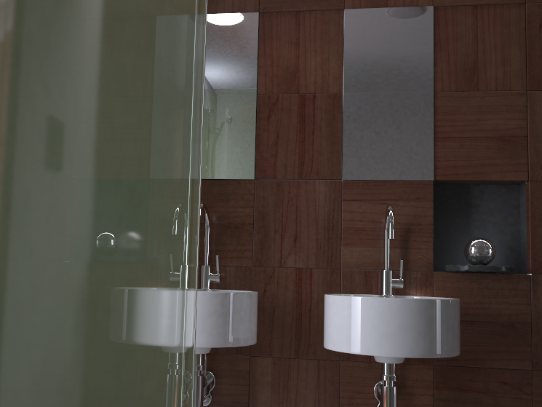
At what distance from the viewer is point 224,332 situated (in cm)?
194

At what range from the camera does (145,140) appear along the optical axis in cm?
61

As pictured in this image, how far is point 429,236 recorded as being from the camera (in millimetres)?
2282

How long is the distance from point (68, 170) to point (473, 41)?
85.6 inches

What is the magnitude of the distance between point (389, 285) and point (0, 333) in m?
1.96

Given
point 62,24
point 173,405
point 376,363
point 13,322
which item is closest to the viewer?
point 13,322

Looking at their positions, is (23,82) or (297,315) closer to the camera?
(23,82)

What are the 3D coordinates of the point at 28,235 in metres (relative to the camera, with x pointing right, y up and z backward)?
(-0.14, -0.02, -0.37)

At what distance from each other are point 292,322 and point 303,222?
36 centimetres

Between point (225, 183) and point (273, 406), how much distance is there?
813 mm

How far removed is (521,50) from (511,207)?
553 mm

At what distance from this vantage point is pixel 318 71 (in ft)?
7.84

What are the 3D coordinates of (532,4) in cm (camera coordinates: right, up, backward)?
(92, 70, -234)

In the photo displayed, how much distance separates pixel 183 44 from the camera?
0.76m

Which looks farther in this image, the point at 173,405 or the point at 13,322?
the point at 173,405

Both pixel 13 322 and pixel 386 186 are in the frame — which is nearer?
pixel 13 322

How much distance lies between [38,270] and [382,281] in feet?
6.29

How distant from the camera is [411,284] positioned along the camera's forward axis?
89.3 inches

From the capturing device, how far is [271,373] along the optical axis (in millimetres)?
2277

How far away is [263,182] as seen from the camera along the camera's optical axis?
236 cm

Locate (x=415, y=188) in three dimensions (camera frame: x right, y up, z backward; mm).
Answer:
(508, 51, -2305)

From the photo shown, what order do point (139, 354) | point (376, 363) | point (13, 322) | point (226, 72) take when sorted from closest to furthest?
1. point (13, 322)
2. point (139, 354)
3. point (376, 363)
4. point (226, 72)

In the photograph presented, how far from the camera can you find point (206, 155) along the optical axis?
94.1 inches
